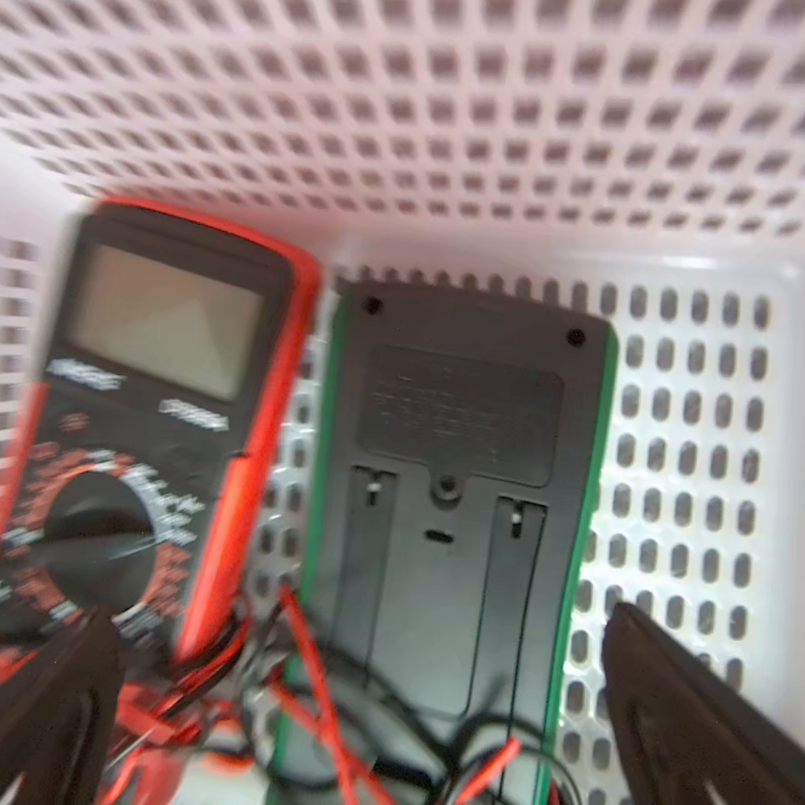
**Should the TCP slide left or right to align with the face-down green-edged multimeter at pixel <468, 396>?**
right

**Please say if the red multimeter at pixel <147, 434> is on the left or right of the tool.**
left

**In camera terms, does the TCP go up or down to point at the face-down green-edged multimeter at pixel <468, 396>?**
up

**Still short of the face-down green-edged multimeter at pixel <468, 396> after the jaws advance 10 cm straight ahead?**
no

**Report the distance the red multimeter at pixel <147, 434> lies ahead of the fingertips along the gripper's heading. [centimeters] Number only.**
7

